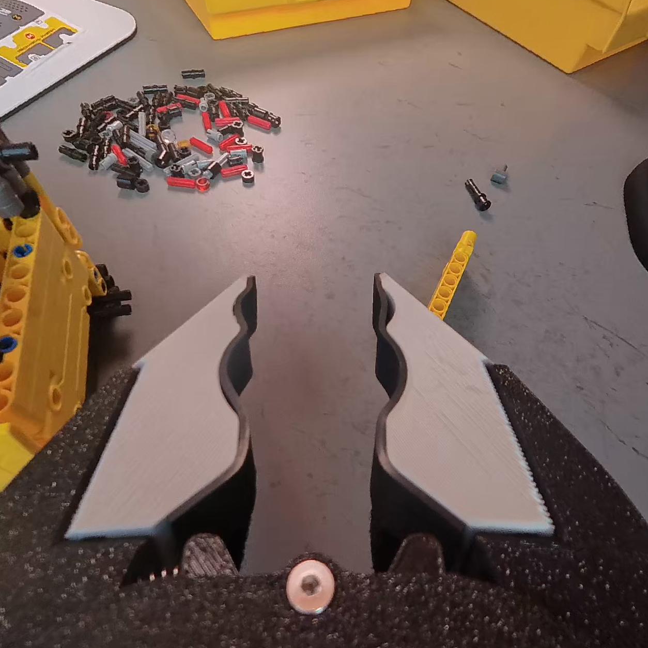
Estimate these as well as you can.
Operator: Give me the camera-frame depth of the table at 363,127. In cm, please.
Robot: Looks like 28.6 centimeters.
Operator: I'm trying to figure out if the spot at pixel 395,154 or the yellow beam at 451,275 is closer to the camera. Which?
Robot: The yellow beam at 451,275 is closer.
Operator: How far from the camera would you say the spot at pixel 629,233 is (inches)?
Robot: The camera is 9.9 inches from the spot at pixel 629,233.
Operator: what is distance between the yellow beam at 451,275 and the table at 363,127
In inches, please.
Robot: That's roughly 5.9 inches.
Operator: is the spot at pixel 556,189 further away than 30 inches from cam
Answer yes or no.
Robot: no
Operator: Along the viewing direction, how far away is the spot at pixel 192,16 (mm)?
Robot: 342 millimeters, roughly.
